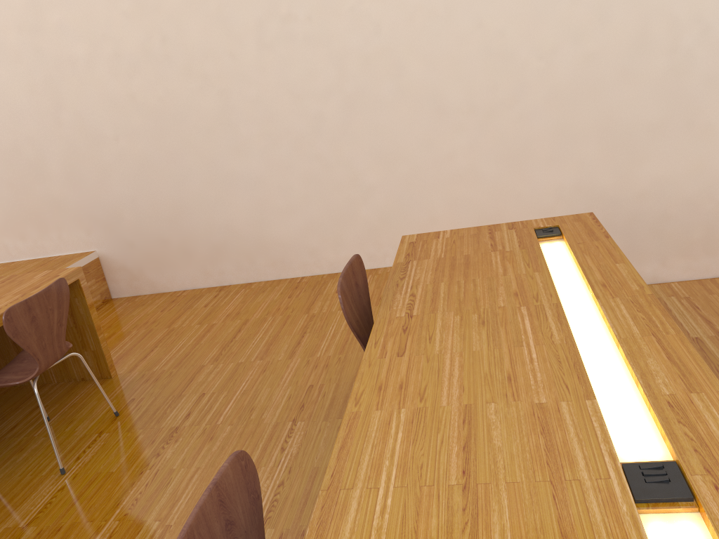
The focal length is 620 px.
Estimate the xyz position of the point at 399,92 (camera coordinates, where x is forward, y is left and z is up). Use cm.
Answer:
(377, -24, 107)

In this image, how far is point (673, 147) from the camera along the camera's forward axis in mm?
3633

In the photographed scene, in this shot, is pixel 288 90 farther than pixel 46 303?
Yes

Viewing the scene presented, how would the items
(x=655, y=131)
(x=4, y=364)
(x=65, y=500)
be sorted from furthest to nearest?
(x=655, y=131)
(x=4, y=364)
(x=65, y=500)

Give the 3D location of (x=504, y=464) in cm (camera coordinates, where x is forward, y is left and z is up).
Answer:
(110, -26, -35)

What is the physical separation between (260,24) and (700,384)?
130 inches

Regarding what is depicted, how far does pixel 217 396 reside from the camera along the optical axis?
9.29 feet

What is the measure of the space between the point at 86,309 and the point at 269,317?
3.29 ft

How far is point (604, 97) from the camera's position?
3.60 m

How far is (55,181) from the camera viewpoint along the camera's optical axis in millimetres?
4338

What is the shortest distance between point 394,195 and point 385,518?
3.10 metres

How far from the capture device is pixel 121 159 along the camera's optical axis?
13.8 feet

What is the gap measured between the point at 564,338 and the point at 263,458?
4.22ft

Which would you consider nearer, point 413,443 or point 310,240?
point 413,443

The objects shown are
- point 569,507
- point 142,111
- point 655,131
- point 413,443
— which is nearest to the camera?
point 569,507

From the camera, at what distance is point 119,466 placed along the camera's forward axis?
7.98 ft

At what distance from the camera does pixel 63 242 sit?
14.7ft

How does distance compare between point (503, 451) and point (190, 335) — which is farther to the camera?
point (190, 335)

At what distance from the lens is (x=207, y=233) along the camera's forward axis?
4.29 metres

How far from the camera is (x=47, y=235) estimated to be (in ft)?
14.7

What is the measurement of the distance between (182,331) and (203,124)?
1350 mm

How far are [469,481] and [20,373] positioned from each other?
2136mm

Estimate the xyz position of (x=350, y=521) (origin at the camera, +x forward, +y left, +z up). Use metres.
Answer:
(1.03, 0.02, -0.42)
